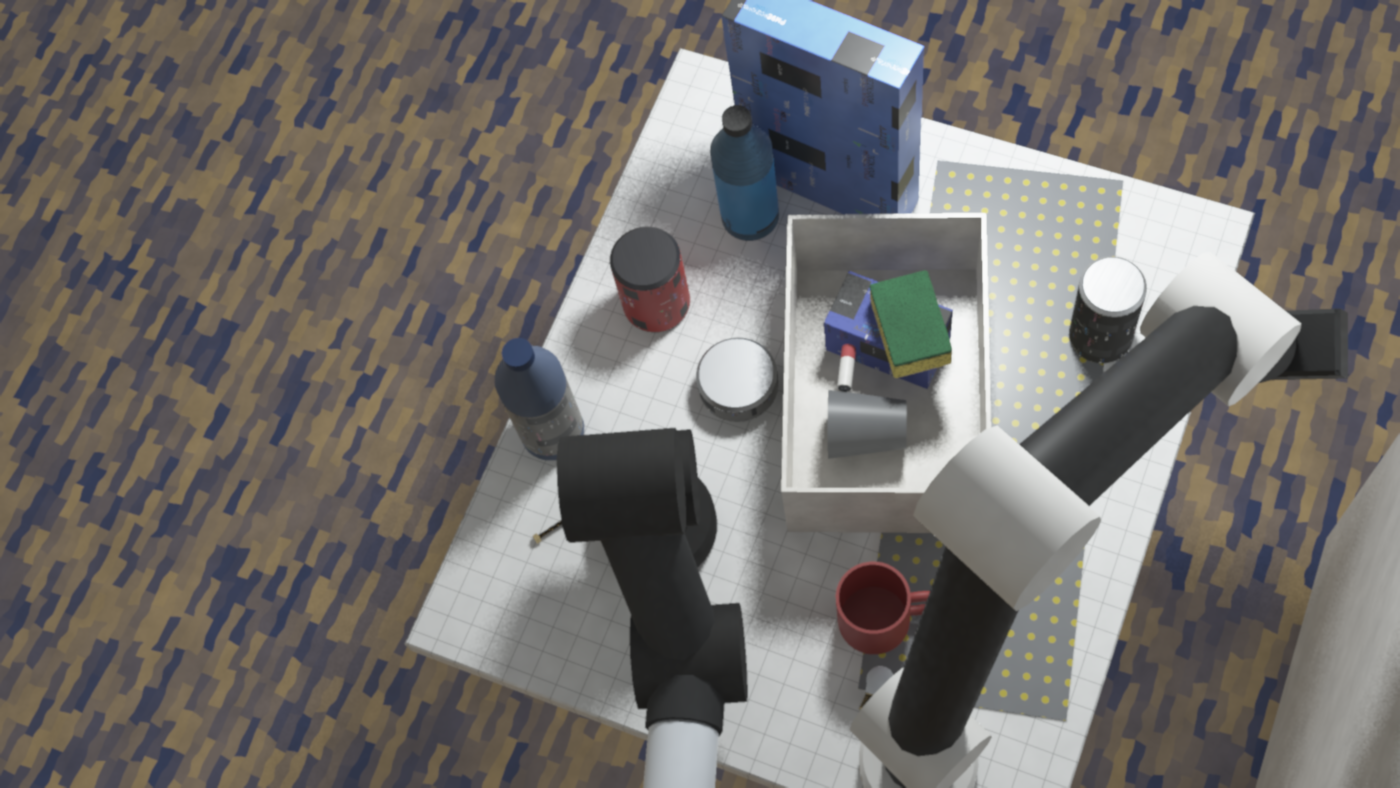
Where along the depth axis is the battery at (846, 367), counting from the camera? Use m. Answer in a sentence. The depth is 1.86 metres.
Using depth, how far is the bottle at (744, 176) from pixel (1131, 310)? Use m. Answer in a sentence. I get 0.41 metres.
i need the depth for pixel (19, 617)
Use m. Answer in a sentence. Its depth is about 2.83 metres.
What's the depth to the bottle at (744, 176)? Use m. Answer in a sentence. It's 1.87 metres away.
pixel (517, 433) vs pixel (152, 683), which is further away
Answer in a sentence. Pixel (152, 683) sits farther back.
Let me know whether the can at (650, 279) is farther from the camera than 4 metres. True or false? False
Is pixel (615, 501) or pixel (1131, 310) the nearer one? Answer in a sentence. Pixel (615, 501) is closest.
